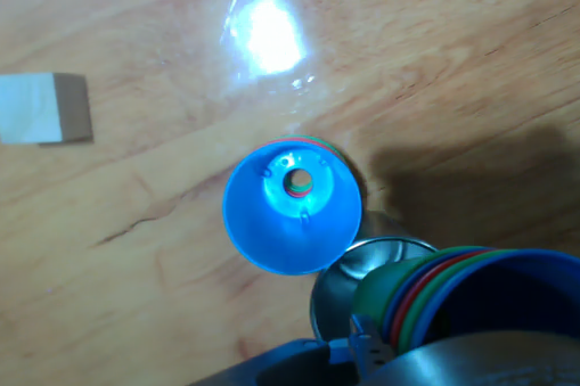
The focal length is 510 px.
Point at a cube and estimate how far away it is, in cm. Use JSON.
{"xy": [40, 106], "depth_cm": 36.3}
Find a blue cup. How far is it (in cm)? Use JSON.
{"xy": [291, 232], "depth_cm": 35.6}
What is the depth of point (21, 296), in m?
0.450
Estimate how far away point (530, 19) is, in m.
0.387
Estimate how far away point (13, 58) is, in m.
0.408
